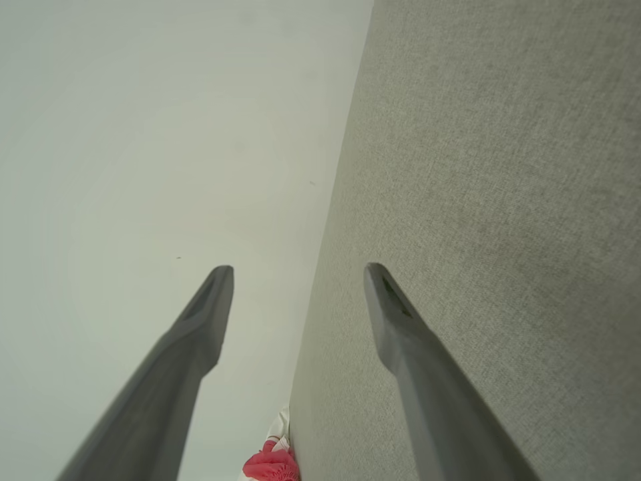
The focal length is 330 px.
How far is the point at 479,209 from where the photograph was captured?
169 mm

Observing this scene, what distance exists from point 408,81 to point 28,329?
3.031ft

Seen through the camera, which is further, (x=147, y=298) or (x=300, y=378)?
(x=147, y=298)

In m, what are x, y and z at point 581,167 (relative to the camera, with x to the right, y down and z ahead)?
(0.098, -0.027, 0.124)

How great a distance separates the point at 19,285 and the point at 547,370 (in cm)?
89.2

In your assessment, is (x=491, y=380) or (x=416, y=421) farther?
(x=491, y=380)

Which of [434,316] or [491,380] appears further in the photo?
[434,316]

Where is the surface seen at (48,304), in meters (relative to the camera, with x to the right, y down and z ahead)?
(-0.599, 0.141, 0.679)

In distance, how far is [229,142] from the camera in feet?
1.882

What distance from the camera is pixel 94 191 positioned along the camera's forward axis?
580 millimetres

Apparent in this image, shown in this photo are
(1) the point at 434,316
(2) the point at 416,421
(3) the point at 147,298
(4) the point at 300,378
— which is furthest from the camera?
(3) the point at 147,298

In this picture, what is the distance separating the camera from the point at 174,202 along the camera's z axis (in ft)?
2.006

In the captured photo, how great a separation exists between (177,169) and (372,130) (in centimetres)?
41.0

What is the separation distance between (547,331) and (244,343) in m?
0.767

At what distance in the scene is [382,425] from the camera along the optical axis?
244 mm

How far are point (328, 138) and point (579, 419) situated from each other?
542mm

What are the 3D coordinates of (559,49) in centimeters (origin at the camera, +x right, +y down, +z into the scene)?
(9.6, -7.6, 13.5)

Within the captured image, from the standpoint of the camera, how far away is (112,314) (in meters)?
0.715

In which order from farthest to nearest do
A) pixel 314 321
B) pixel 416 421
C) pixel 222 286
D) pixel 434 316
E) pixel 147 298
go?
pixel 147 298, pixel 314 321, pixel 434 316, pixel 222 286, pixel 416 421

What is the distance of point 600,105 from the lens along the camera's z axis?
11.9 centimetres

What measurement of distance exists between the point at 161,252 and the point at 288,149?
33.3cm

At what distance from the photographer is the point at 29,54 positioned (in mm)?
469

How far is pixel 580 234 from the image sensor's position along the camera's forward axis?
12.3cm
